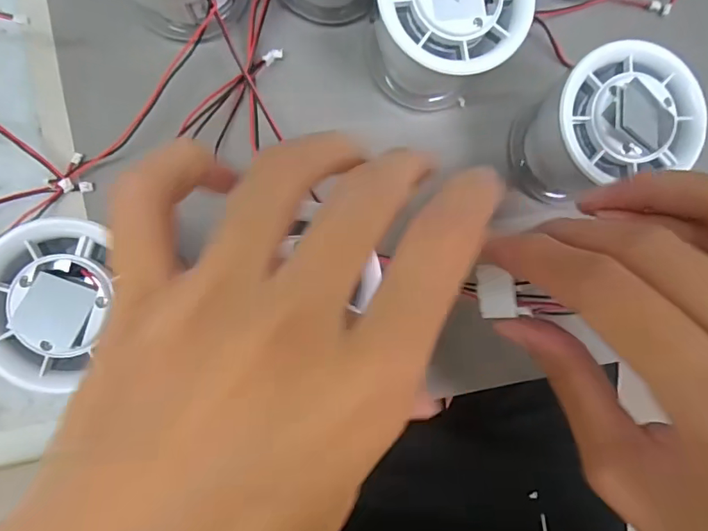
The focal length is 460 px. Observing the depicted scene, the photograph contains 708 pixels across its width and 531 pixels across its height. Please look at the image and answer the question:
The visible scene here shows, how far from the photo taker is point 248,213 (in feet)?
0.342

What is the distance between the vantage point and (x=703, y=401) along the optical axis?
10.2cm

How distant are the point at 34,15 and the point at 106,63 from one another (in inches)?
1.35

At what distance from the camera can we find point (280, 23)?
207 mm

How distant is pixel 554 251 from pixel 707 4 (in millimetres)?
204

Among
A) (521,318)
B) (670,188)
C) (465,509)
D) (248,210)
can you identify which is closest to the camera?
(248,210)

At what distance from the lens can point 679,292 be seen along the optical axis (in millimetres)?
120

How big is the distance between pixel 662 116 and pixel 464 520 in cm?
32.4

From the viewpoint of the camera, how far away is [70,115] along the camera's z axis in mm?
202

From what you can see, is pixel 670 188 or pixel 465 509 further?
pixel 465 509

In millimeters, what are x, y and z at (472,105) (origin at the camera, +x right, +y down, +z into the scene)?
(57, -77, 218)

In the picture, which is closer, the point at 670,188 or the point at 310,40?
the point at 670,188

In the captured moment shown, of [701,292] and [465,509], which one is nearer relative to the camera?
[701,292]

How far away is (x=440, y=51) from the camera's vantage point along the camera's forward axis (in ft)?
0.568

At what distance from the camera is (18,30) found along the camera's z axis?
7.85 inches

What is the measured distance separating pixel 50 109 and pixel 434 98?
170mm

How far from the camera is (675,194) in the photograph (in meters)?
0.134

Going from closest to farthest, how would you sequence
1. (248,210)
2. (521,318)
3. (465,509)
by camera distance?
(248,210) → (521,318) → (465,509)

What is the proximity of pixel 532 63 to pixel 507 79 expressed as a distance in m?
0.016

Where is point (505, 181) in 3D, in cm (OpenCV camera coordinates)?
(7.2, -4.0, 21.7)

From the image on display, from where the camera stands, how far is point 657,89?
17.0 cm

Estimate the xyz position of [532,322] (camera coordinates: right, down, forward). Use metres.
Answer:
(0.062, 0.019, 0.159)

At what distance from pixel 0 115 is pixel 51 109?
0.069ft
